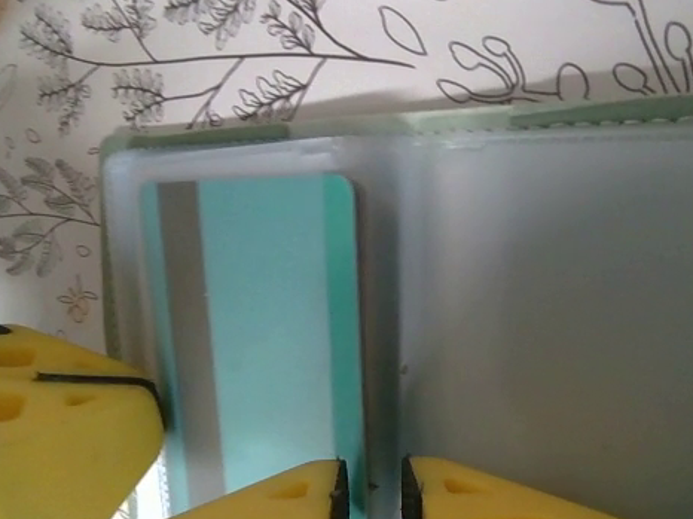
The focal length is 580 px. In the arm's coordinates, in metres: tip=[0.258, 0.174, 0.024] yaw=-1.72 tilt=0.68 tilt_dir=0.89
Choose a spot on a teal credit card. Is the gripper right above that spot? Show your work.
Teal credit card: pixel (250, 256)
Spot straight below the gripper: (403, 464)
Offset right in the image ≈ -0.031 m
Offset up in the image ≈ 0.036 m
Image right, in the arm's axes = (cos(yaw), sin(yaw)) = (cos(-1.72), sin(-1.72)) = (-0.149, -0.989)
Image up, in the arm's axes = (-sin(yaw), cos(yaw)) = (0.989, -0.149)
Move = offset right × image right + offset up × image up = -0.031 × (-0.149, -0.989) + 0.036 × (0.989, -0.149) = (0.040, 0.025) m
New position = tip + move = (0.258, 0.174) + (0.040, 0.025) = (0.298, 0.199) m
Length of the move = √(0.040² + 0.025²) = 0.047 m
Lined up (within 0.02 m)? 0.047 ≥ 0.02, so no
